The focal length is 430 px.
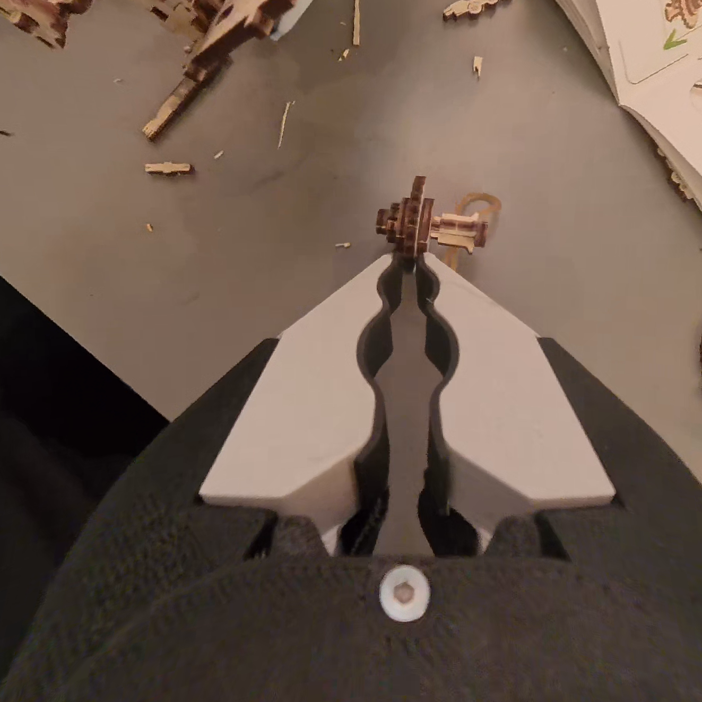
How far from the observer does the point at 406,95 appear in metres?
0.168

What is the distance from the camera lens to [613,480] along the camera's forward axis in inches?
2.52

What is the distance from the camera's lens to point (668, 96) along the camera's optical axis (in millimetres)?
143

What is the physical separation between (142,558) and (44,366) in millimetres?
183

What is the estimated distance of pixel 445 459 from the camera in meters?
0.072

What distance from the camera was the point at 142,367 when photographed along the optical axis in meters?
0.183

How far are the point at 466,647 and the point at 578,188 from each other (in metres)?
0.166

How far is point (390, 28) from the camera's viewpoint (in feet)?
0.555

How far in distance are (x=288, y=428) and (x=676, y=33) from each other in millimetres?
210

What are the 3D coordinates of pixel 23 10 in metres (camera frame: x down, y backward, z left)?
(-0.080, -0.102, 0.075)

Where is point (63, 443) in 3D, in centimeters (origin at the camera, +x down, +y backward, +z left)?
(3.7, -21.5, 12.3)

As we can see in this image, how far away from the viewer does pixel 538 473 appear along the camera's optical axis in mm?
66

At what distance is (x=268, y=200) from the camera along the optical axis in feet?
0.579

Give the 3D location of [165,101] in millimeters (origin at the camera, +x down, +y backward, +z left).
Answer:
(-109, -184, 78)

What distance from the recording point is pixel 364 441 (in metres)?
0.075
